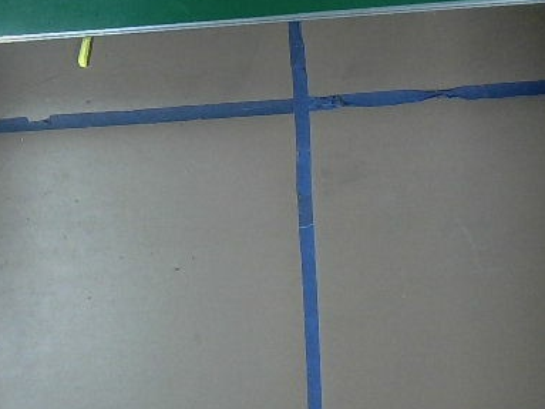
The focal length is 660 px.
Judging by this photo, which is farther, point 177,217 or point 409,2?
point 177,217

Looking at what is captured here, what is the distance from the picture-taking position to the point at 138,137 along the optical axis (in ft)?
1.496

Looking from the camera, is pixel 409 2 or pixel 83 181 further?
pixel 83 181

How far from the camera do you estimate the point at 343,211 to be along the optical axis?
468 millimetres

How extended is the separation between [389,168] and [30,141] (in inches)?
9.95

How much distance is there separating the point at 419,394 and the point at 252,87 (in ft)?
0.824

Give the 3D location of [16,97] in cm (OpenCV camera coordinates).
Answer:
(-18.0, -7.5, 45.0)

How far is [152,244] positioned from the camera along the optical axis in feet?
1.534

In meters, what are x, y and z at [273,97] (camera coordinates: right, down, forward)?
(0.001, -0.074, 0.455)

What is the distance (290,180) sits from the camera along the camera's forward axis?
464 millimetres

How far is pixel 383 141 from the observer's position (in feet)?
1.515

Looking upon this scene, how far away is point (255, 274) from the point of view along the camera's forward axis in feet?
1.551

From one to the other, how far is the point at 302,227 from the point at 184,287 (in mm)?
95

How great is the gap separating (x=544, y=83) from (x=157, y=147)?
0.268 metres

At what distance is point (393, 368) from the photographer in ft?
1.594

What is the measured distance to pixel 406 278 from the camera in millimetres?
476

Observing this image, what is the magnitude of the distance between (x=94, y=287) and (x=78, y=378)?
7.1cm

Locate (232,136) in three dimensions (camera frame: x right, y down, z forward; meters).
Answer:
(-0.028, -0.048, 0.458)

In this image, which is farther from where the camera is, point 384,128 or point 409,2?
point 384,128

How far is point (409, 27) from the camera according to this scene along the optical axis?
451 mm

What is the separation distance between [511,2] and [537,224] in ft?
0.552
